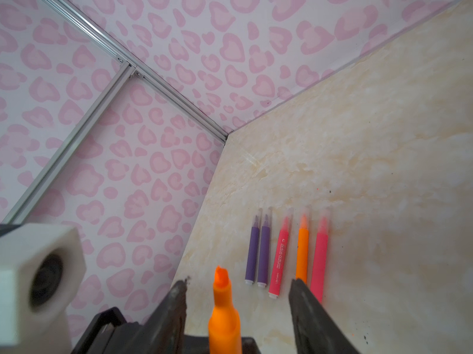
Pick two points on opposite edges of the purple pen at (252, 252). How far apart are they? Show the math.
True size ≈ 13.6 cm
Opposite edges: (249, 284), (258, 210)
Apparent size = √((258 − 249)² + (284 − 210)²) = 75 px
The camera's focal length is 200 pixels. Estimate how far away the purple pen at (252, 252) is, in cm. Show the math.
Distance from the camera = focal length × true size ÷ apparent size = 200 × 13.6 ÷ 75 = 36.3 cm
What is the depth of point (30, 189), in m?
0.469
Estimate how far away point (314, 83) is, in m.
0.505
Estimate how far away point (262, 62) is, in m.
0.531
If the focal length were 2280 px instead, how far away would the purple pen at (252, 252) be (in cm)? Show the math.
Distance from the camera = focal length × true size ÷ apparent size = 2280 × 13.6 ÷ 75 = 413.4 cm
